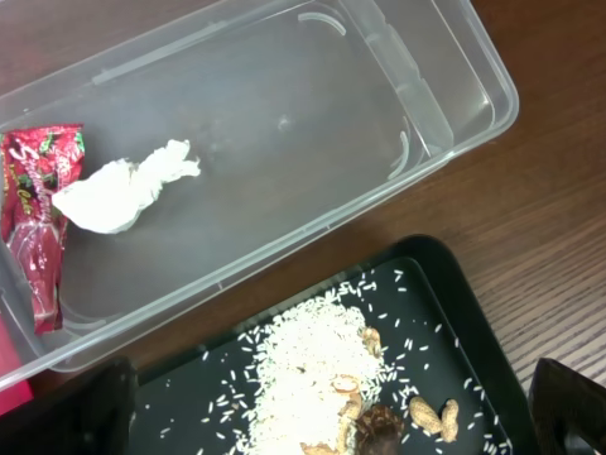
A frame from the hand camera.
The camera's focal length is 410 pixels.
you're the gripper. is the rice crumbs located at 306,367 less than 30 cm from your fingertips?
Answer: yes
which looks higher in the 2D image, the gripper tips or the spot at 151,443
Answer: the gripper tips
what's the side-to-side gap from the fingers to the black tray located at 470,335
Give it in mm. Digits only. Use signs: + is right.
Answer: 91
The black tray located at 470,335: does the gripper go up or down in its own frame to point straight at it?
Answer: down
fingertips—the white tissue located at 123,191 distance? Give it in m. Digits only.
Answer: 0.209
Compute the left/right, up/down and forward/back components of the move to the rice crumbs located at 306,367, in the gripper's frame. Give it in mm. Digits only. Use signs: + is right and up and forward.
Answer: [-19, -130, 140]
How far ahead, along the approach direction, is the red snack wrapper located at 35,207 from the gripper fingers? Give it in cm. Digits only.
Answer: 17.1
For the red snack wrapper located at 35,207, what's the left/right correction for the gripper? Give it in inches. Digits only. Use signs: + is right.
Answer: -7.6
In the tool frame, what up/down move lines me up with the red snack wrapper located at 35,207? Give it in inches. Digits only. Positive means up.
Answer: -1.1
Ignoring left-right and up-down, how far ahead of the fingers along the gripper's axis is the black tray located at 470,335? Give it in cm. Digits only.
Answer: 14.9
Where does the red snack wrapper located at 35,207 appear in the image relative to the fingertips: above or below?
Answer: above
